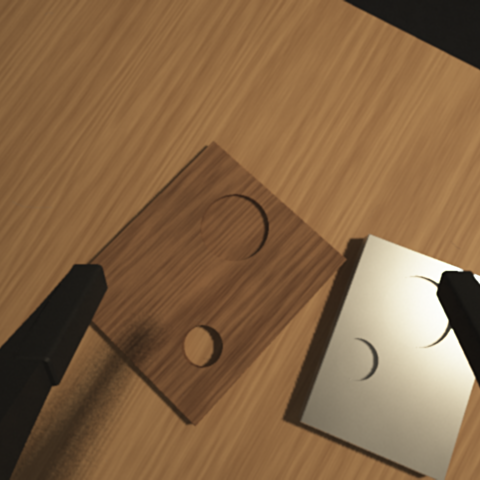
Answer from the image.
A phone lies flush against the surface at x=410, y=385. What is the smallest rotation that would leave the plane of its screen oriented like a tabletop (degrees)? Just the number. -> 0
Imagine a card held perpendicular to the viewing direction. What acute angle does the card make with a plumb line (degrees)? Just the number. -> 79
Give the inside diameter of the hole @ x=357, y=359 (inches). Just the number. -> 1
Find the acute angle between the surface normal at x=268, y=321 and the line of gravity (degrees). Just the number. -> 0
